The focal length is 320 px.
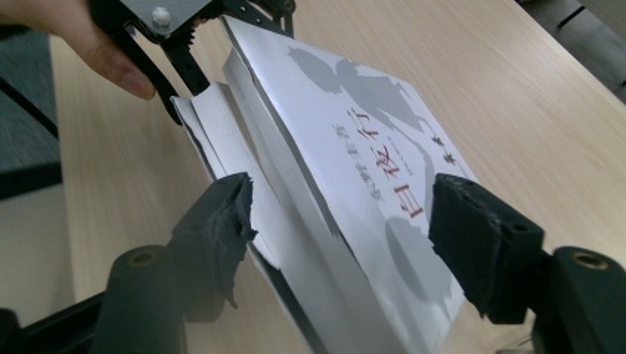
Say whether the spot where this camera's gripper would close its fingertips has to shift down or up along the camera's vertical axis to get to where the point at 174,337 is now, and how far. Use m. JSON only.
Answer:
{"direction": "down", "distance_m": 0.017}

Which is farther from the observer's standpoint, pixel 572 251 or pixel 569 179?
pixel 569 179

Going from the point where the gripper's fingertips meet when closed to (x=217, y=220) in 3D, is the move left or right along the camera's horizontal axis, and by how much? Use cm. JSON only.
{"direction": "left", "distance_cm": 3.0}

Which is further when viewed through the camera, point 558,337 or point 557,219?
point 557,219

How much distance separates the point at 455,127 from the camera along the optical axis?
0.336 m

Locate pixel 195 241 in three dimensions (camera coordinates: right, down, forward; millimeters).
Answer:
(-23, 13, 64)

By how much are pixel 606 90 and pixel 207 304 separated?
1.706 feet

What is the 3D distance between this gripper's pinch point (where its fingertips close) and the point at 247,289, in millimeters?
159

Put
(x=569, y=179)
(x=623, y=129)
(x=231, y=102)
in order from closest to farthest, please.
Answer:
1. (x=231, y=102)
2. (x=569, y=179)
3. (x=623, y=129)

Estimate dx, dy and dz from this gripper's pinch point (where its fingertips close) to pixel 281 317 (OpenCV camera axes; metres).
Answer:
(-0.032, 0.096, 0.120)

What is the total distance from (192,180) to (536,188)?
12.73 inches

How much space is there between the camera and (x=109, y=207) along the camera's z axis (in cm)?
25.4

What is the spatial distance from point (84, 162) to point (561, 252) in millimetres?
318

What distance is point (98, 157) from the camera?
0.273 m

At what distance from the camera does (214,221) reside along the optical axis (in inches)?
2.77

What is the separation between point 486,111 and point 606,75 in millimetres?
1537

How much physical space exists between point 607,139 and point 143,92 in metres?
0.455

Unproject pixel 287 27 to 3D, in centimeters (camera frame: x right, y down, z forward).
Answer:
(-1.6, -9.3, 19.9)

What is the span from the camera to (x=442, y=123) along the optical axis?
0.337m

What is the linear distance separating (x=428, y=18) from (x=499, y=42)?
0.096 meters

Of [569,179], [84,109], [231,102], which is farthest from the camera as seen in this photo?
[569,179]

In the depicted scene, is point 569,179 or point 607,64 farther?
point 607,64

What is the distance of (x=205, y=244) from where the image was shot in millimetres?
65

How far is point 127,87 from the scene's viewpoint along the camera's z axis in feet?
0.553

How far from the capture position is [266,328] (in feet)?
0.749

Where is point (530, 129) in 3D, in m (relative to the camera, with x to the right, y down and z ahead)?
(0.238, -0.052, 0.347)

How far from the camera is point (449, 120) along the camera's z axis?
0.341 meters
